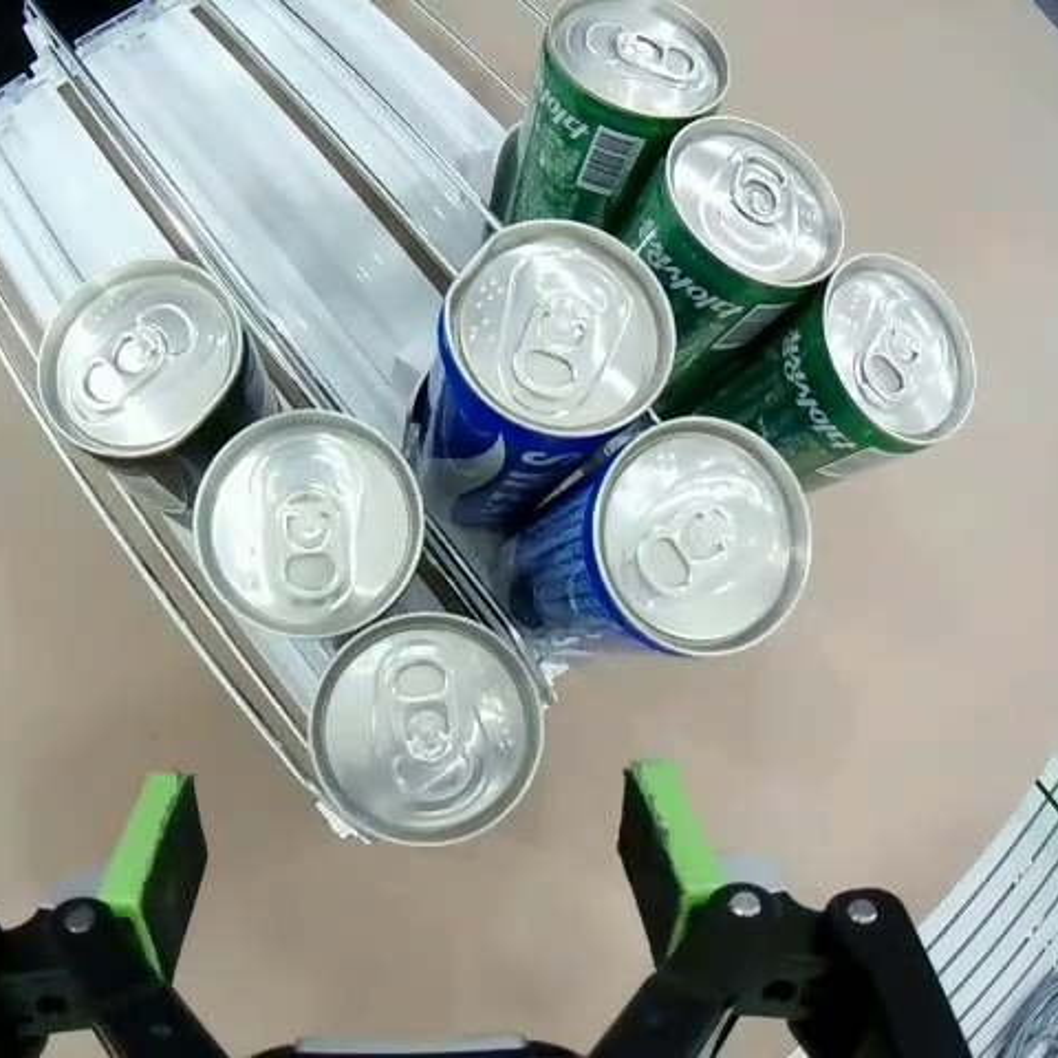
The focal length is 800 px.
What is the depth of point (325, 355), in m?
0.30
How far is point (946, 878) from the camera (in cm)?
29.5
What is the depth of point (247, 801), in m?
0.29
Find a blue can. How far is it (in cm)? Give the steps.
Pixel: (554, 358)
Edges: (448, 296), (598, 446)
Size in the image = √((598 − 448)² + (446 − 296)²) = 212 px
Physical size ≈ 4.7 cm
Distance = focal length × physical size ÷ size in the image = 800 × 4.7 ÷ 212 = 17.7 cm
